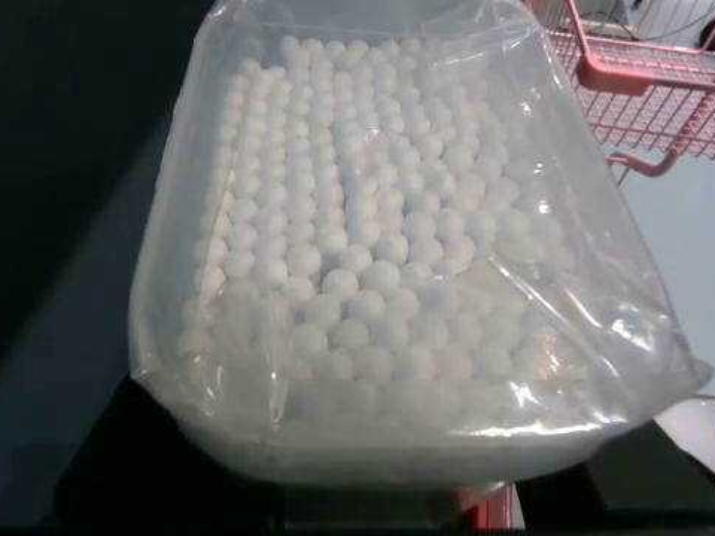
Prompt: Is the point at <709, 347> further away from the camera than the point at <21, 243>? True or false?
Response: True

Prompt: The point at <687, 292> — depth (m)?
Response: 1.202 metres

Prompt: What's the depth of the point at <693, 292> in this frame (m)?
Response: 1.205 metres

Prompt: Is the camera more than 0.1 metres away from the point at <67, 96>? True or false?
Response: True

Prompt: Guess how far the point at <21, 481> is from the lens. (in m)
Response: 0.124 metres

